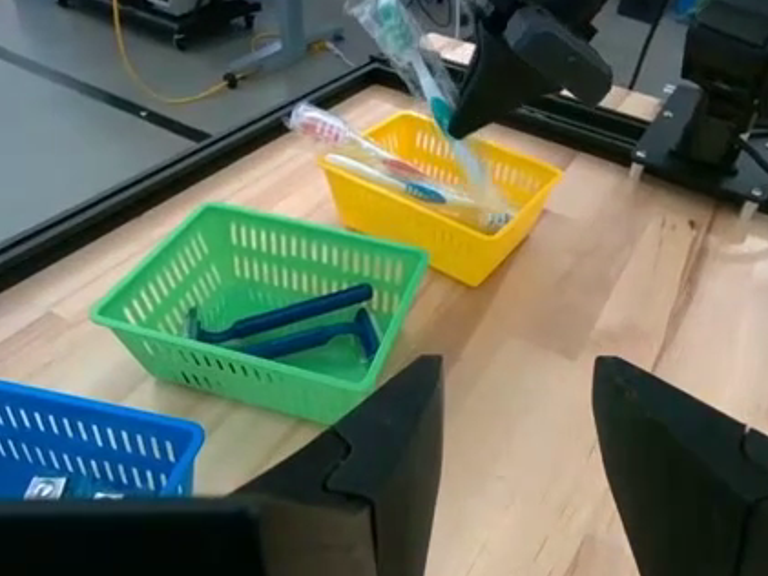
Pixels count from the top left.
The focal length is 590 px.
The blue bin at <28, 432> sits 27 centimetres from the camera.
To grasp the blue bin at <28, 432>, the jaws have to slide left.
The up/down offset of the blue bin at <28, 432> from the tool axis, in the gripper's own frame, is 10 centimetres down.
